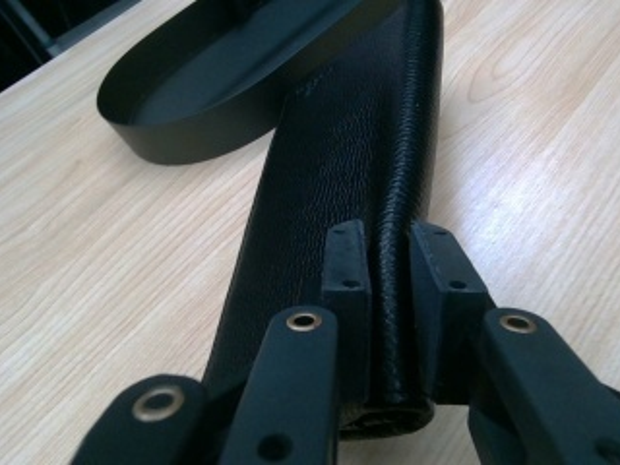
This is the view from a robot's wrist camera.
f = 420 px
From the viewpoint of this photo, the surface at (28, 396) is 7.6 in away.
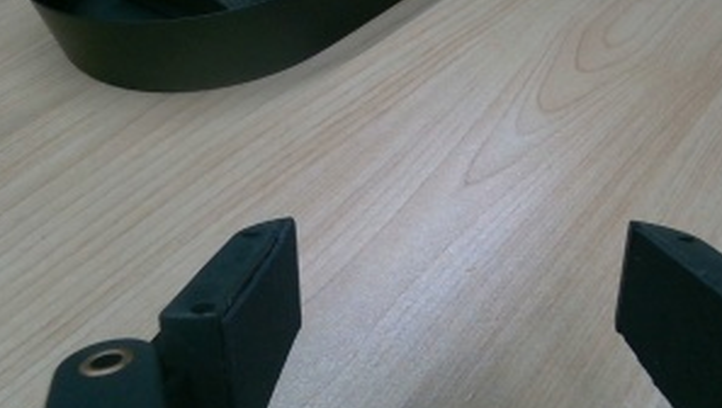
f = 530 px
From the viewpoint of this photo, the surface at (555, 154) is 6.9 in away.
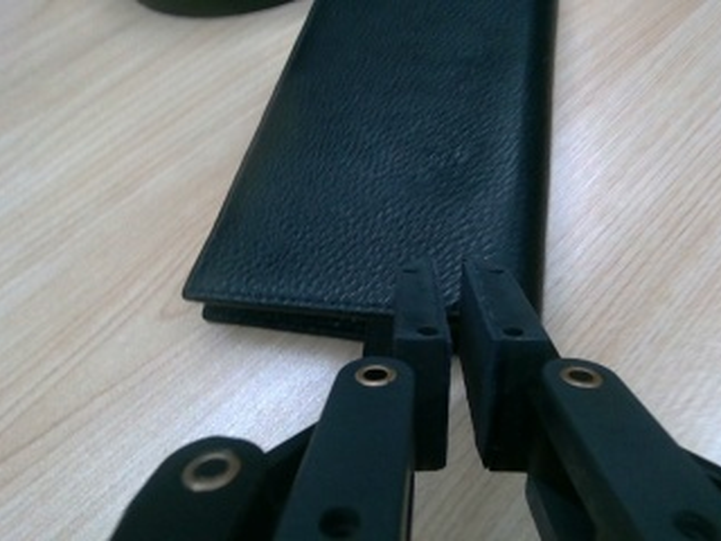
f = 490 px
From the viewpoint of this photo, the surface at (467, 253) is 4.4 in away.
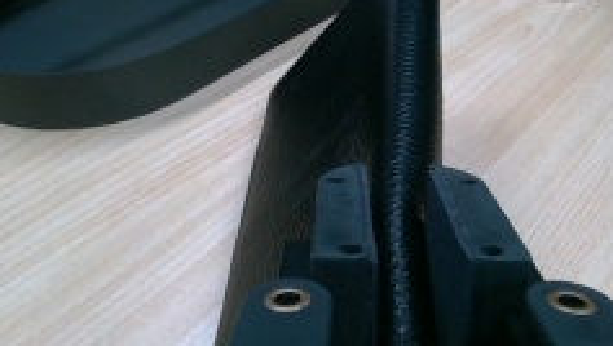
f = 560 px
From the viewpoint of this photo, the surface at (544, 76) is 11.3 in away.
